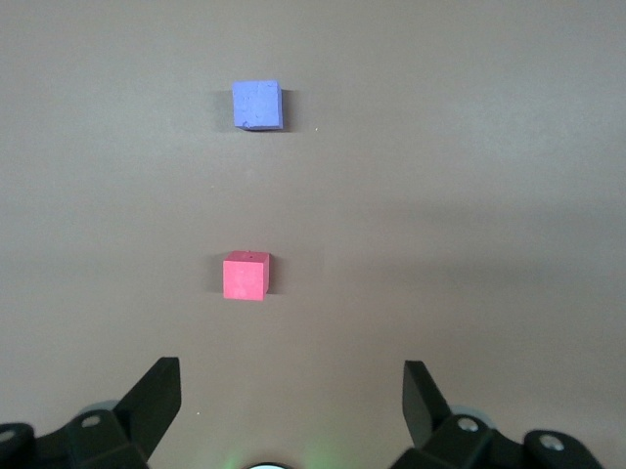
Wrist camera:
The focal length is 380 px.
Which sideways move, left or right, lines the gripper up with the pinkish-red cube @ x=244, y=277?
Left
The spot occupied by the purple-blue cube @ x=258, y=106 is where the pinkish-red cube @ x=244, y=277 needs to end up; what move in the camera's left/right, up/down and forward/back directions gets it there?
Right 0.029m; up 0.236m; back 0.048m
